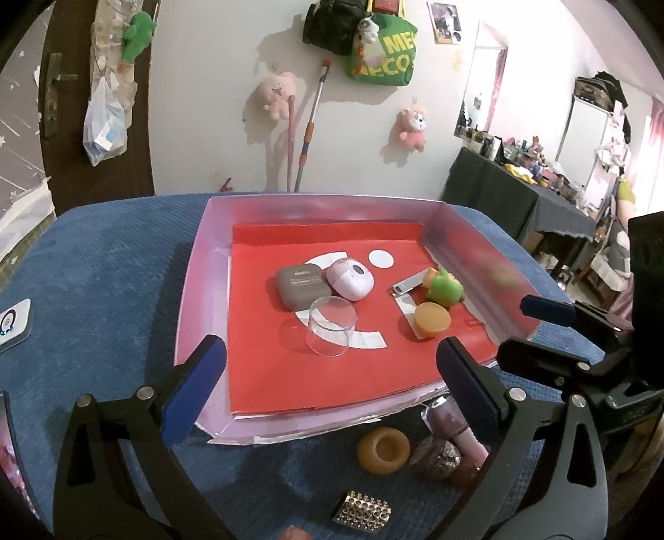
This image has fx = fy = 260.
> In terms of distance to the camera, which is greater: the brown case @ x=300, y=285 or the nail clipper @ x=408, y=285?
The nail clipper is further.
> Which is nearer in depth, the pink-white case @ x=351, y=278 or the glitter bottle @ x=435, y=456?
Closer: the glitter bottle
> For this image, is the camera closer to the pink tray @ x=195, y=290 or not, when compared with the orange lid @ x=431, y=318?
Yes.
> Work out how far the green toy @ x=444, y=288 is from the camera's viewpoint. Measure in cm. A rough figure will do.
About 25 centimetres.
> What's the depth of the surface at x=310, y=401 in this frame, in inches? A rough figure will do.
7 inches.
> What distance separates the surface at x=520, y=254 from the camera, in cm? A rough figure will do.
That's 42 centimetres.
